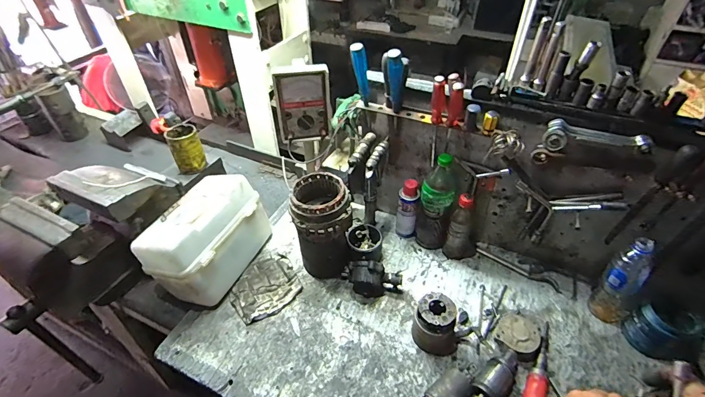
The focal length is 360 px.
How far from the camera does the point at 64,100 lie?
1.243 meters

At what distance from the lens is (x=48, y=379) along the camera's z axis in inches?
59.22

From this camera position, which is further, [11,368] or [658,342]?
[11,368]

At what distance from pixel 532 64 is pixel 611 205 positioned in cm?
29.9

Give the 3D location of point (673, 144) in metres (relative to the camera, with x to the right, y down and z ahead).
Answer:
(0.533, -0.089, 0.589)

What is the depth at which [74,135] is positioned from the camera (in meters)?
1.370

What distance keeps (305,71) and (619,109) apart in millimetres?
593

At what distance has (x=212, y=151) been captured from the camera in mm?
1308

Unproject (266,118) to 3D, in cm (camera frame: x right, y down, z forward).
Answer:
(-31.5, -29.2, 129.7)

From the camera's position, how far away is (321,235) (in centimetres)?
74.9

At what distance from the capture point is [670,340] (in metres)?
0.653

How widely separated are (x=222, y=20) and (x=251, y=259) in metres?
0.730

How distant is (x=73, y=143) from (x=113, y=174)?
737mm

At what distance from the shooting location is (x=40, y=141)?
1374mm

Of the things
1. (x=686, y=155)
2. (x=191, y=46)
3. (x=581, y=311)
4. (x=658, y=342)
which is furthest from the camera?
(x=191, y=46)

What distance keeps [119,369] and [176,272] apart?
3.871 feet

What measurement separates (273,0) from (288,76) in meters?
0.666

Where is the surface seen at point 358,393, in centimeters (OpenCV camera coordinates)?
(1.1, 37.0, 67.4)

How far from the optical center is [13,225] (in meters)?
0.680

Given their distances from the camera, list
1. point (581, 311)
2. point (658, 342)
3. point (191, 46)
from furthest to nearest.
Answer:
point (191, 46) > point (581, 311) > point (658, 342)

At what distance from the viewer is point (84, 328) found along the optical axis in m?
1.513

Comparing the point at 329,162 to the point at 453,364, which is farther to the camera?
the point at 329,162

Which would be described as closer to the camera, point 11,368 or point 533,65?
point 533,65
